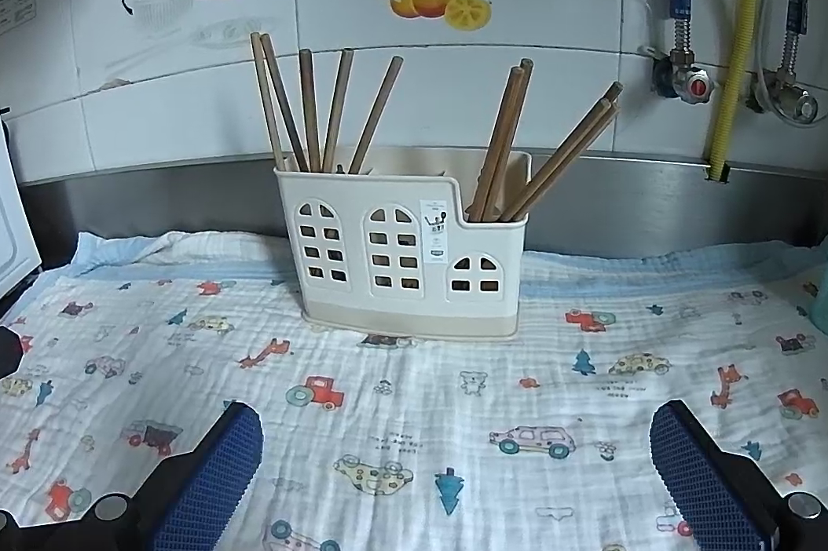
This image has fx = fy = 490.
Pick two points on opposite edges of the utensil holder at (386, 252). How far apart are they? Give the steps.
True size ≈ 15.6 cm
Edge pixels: (401, 148), (401, 335)
Size in the image = 335 - 148 = 187 px
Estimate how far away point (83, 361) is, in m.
0.36
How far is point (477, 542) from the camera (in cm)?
24.0
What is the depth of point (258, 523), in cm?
24.5
